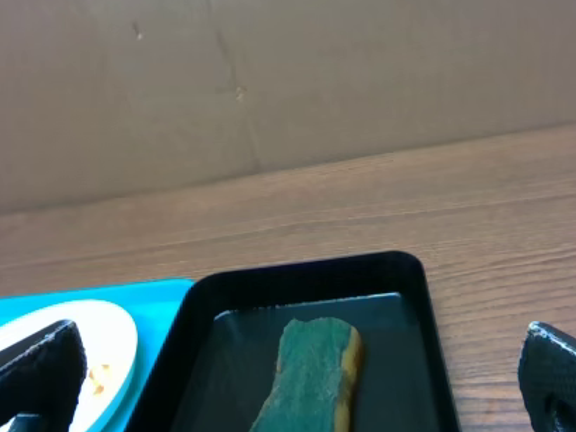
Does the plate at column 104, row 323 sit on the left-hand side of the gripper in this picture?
yes
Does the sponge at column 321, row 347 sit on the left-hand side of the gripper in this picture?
no
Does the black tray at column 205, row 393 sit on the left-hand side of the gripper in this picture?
yes
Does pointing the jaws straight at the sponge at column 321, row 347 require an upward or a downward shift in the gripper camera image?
To point right at the sponge at column 321, row 347, the image-frame shift for the gripper is down.
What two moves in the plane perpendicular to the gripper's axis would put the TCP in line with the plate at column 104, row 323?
In the gripper frame, pointing the fingers straight at the plate at column 104, row 323 calls for a shift of 16.8 cm left and 20.3 cm down.
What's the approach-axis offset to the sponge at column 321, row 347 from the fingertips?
The forward offset of the sponge at column 321, row 347 from the gripper's fingertips along the gripper's axis is 15.4 cm.
